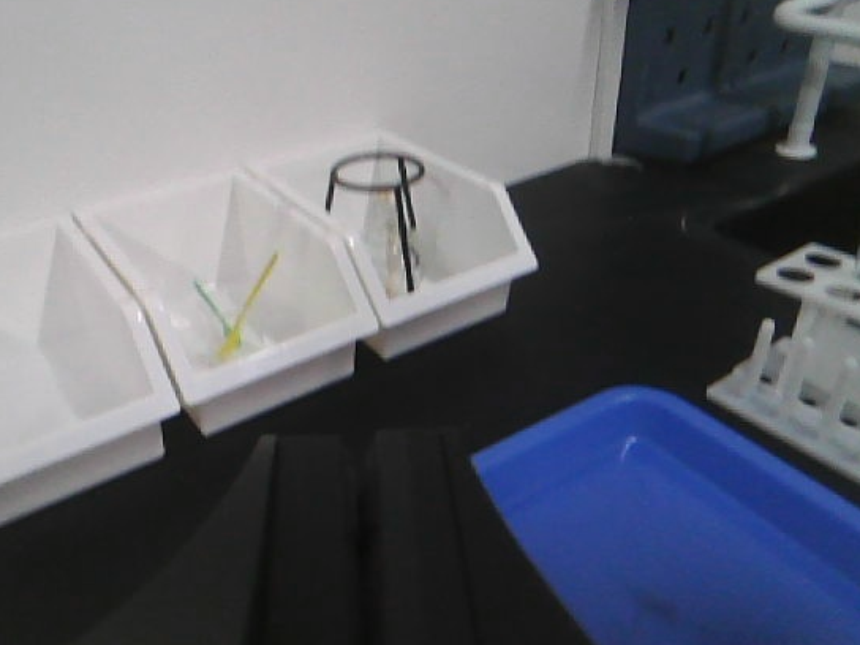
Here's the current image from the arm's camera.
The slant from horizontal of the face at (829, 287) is 2 degrees.
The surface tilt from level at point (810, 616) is 1 degree.
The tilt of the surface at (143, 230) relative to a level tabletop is 84 degrees.
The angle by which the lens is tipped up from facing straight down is 57 degrees.
